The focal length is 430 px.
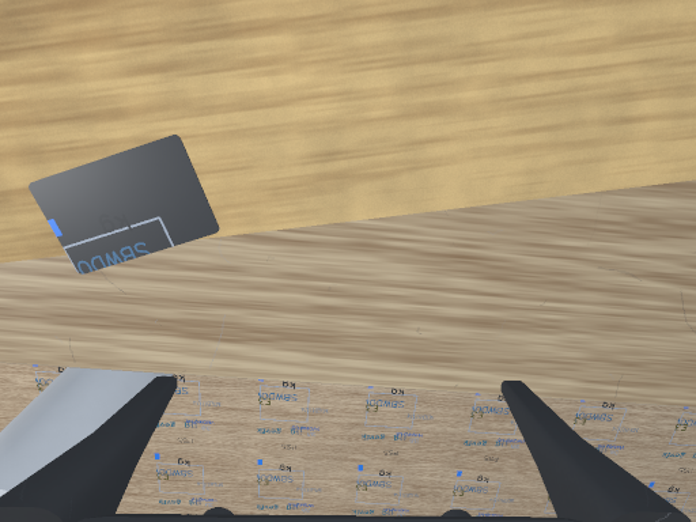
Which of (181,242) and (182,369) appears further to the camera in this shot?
(182,369)

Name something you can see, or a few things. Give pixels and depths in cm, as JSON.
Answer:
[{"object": "card", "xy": [127, 205], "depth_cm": 22.6}]

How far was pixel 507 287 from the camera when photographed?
9.71 inches

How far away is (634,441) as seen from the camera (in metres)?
1.06

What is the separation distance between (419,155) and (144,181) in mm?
143

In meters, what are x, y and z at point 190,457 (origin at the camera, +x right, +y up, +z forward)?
(-0.394, -0.493, 1.069)

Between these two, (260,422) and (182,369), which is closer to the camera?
(182,369)

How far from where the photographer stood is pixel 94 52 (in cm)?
20.1

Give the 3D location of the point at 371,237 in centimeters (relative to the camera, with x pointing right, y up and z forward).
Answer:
(1.3, 1.3, 23.5)

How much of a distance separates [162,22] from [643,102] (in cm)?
23.5

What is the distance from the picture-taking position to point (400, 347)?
0.853 feet

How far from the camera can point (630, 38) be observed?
201mm

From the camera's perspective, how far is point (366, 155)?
21.9 cm

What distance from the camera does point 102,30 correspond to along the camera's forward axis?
19.7 cm

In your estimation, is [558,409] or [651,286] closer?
[651,286]

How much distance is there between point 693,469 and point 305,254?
1.37 metres

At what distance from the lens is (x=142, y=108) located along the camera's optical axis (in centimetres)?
21.0

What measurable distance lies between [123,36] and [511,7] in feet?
0.59
